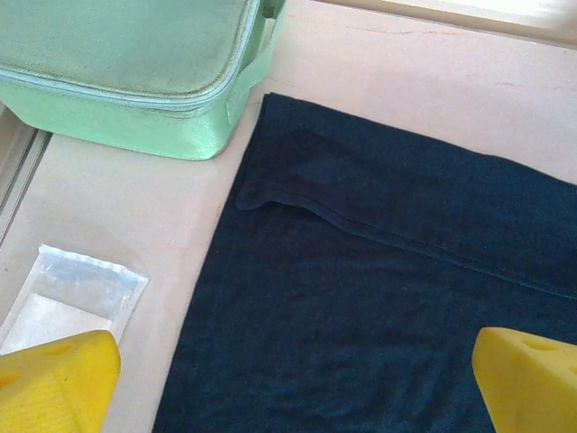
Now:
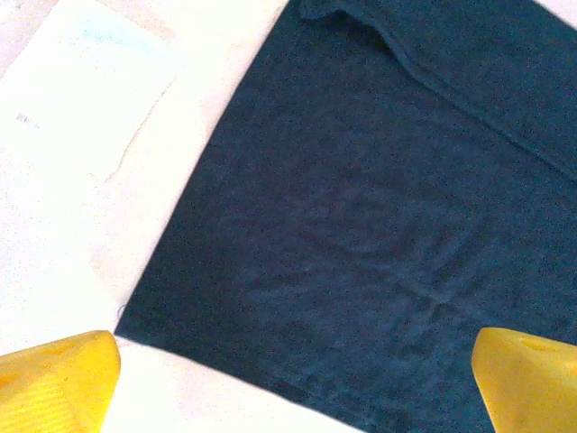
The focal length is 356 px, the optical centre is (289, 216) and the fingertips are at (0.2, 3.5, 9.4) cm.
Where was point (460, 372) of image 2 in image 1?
out of view
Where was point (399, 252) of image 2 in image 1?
[375, 406]
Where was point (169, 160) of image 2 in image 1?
[146, 369]
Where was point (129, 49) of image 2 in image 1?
[99, 280]
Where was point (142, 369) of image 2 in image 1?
out of view
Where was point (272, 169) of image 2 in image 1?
[239, 354]
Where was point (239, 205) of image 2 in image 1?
[215, 396]
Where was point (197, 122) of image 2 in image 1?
[166, 327]
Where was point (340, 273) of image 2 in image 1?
out of view
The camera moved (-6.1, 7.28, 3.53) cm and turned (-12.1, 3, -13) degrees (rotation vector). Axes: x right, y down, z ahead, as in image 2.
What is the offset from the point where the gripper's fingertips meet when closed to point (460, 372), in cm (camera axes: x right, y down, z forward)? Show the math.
Same point in image 1: out of view, so can't triangulate
Depth ~ 27.6 cm
Right of the camera ~ 13.5 cm
Down from the camera ~ 12.3 cm
Offset = (right, down, depth) - fingertips = (13.5, 12.3, 27.6) - (0.2, 3.5, 9.4) = (13.3, 8.8, 18.2) cm
Would closing now pinch that exact spot? no
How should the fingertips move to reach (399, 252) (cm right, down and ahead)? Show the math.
Same point in image 1: (375, 406)
Lens distortion: small
Corrected for the turn = (375, 406) rotated by (12.1, -3, 13) degrees = (317, 328)
Parallax in x = 317 - 399 = -82 px
Pixels from centre = 317 - 289 = 28 px
Depth = (focal length * move right - pixels from centre * move ahead) / parallax = (356 * (-6.1) - 28 * 3.53) / (-82) = (-2171.6 - 98.84) / (-82) = -2270.44 / (-82) = 27.7 cm
Right of the camera = (x - centre x) * depth / focal length = (399 - 289) * 27.7 / 356 = 8.6 cm
Down from the camera = (y - centre y) * depth / focal length = (252 - 216) * 27.7 / 356 = 2.8 cm
Offset = (right, down, depth) - fingertips = (8.6, 2.8, 27.7) - (0.2, 3.5, 9.4) = (8.4, -0.7, 18.3) cm
Would closing now pinch that exact spot? no
